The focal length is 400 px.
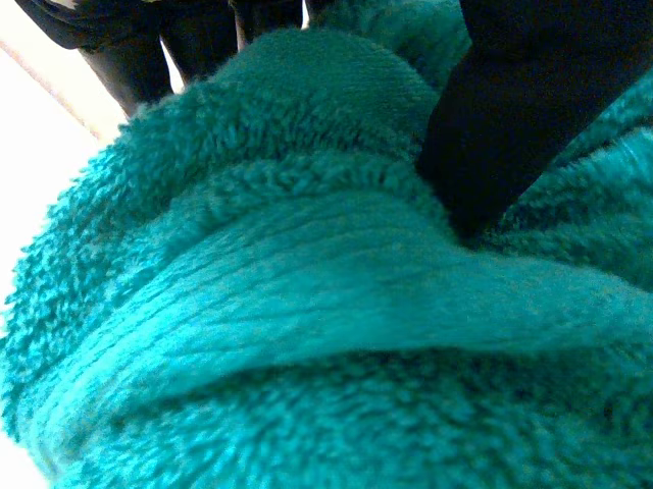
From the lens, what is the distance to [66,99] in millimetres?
477

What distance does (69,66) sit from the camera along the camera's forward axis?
474 millimetres

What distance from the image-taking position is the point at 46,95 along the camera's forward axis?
1.544 ft

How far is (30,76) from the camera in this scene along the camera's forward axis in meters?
0.465
